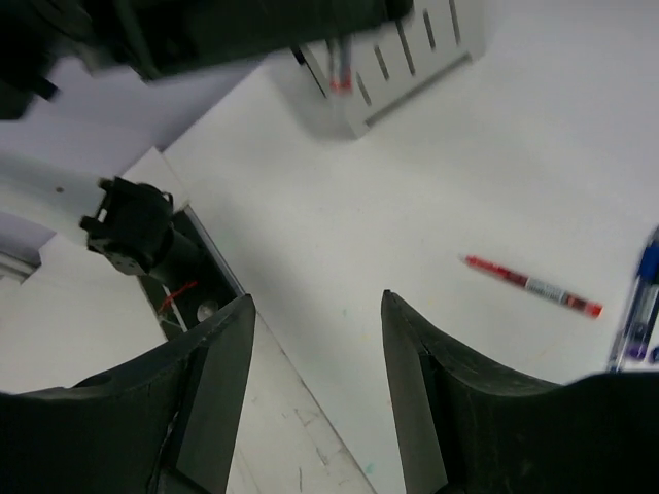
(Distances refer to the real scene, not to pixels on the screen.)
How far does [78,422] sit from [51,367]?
24.71 inches

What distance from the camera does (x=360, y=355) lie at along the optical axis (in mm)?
388

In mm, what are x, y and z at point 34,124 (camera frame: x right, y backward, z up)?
(-433, -585, 184)

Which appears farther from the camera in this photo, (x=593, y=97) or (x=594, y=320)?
(x=593, y=97)

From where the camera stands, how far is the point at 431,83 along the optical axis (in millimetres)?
523

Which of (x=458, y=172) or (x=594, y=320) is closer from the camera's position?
(x=594, y=320)

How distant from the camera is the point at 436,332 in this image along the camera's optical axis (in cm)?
10.3

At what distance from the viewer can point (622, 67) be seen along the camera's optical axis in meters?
0.43

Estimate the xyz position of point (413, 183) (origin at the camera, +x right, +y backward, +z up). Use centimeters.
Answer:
(9.2, -46.0, 7.5)

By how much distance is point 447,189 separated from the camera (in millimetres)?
439

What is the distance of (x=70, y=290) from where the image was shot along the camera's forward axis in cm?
61.5

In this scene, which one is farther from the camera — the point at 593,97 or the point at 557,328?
the point at 593,97

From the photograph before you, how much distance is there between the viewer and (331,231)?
473 mm

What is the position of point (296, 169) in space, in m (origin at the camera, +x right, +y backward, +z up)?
(-0.048, -0.547, 0.108)

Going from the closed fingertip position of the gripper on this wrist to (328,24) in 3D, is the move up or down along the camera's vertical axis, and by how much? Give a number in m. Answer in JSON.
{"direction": "up", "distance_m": 0.083}

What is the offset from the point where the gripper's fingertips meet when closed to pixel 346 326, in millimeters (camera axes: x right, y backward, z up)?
(20, -259, -58)

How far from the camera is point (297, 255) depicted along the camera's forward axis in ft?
1.56

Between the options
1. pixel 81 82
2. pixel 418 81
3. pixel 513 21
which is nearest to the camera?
pixel 418 81

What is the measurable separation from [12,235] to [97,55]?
2.235 feet

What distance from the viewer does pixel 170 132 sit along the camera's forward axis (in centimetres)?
70.1

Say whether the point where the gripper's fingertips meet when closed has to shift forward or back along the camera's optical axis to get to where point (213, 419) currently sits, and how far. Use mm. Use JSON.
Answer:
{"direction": "back", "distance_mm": 49}

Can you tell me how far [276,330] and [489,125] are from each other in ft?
1.08

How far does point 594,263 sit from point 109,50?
1.230ft

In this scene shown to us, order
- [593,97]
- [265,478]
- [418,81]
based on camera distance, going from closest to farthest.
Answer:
1. [265,478]
2. [593,97]
3. [418,81]

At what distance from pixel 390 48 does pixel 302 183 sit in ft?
0.62

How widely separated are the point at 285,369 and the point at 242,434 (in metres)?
0.07

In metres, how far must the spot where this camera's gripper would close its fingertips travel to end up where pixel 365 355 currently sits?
0.25
